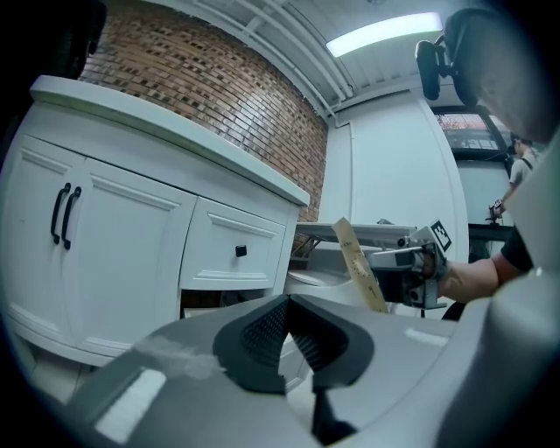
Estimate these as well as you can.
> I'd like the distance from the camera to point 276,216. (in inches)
Roughly 17 inches
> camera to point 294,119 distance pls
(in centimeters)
Roughly 112 centimeters
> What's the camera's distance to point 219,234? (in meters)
Roughly 0.32 meters
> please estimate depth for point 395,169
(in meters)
Roughly 0.93 meters
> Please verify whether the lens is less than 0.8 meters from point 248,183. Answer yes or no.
Yes
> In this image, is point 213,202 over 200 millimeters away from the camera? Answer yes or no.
Yes
